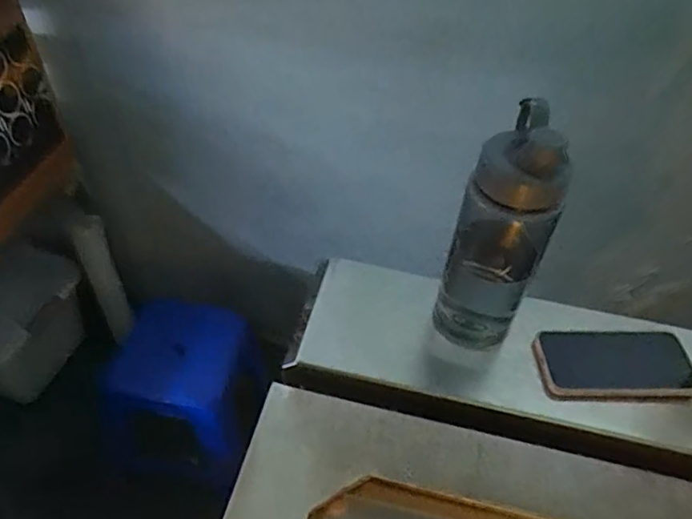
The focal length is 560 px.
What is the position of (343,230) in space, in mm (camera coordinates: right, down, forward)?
(-7, -78, 1481)

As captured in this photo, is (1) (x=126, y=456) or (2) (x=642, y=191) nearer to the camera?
(2) (x=642, y=191)

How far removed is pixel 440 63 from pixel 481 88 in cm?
9.8

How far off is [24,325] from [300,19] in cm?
102.4

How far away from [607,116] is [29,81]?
1157mm

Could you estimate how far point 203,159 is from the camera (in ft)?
4.540

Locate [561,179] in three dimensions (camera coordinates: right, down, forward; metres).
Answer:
(0.184, -0.068, 0.475)

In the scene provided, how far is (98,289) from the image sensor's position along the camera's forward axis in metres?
1.484

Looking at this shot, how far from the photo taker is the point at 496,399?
589 mm

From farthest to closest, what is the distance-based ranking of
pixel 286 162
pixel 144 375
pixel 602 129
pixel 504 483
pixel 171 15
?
pixel 144 375 > pixel 286 162 > pixel 602 129 > pixel 171 15 > pixel 504 483

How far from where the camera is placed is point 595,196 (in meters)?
1.233

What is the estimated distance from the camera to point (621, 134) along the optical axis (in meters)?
1.132

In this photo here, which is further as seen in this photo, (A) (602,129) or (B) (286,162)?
(B) (286,162)

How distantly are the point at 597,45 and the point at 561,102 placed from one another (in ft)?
0.405

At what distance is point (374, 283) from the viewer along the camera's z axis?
65.2cm

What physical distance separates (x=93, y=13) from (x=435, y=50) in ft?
1.963

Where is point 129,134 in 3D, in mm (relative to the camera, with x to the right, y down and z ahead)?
(-489, -283, 1257)

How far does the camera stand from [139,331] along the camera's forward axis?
5.216 ft

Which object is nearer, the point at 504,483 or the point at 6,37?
the point at 504,483

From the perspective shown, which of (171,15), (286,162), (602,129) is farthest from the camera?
(286,162)

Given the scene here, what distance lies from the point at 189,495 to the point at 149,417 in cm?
22.9

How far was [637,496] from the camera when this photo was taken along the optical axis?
0.542 m

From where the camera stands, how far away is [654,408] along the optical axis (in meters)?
0.580
